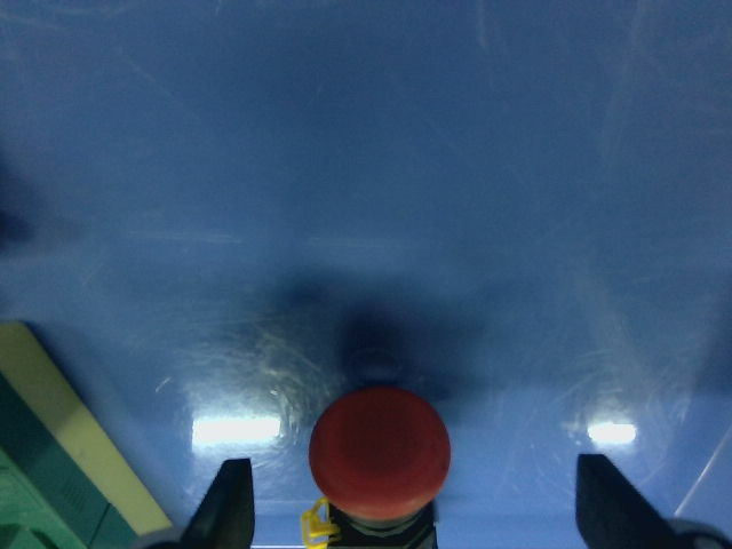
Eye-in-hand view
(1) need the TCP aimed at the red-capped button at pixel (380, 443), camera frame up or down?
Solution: Up
